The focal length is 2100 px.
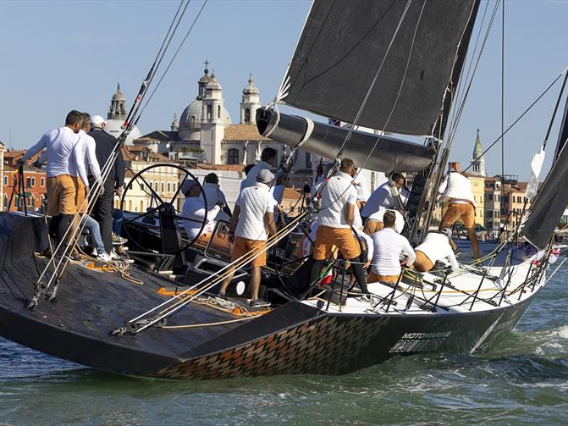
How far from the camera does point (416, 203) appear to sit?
65.8 feet

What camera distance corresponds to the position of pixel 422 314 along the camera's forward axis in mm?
15612

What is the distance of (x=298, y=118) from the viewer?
17.7m

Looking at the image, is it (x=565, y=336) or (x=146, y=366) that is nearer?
(x=146, y=366)

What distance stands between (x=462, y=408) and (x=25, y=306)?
2993mm

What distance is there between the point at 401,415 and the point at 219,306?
2.02 meters

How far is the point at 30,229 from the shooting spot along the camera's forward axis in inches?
607

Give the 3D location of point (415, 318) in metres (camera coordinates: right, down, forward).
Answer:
(0.97, 0.78, 15.54)

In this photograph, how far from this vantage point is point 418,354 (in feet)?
54.2

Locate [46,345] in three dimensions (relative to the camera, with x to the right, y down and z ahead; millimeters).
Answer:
(-1523, 848, 13486)

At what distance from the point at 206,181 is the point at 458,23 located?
3.39 m

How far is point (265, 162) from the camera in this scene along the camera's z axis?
54.5 ft

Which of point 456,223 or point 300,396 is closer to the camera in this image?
point 300,396

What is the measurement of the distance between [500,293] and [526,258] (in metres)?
2.99

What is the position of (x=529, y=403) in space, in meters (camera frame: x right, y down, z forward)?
(1.70, 1.32, 14.58)

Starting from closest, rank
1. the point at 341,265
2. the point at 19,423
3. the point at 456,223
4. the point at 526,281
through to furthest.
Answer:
the point at 19,423
the point at 341,265
the point at 526,281
the point at 456,223

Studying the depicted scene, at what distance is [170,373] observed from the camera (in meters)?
13.5

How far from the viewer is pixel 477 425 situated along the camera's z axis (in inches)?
522

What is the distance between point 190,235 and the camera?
1777 centimetres

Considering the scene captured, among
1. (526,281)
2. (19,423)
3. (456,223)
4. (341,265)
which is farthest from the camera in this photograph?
(456,223)

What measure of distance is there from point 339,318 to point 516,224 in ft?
14.5

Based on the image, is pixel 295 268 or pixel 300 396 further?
pixel 295 268

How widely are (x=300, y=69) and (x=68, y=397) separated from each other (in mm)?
5153
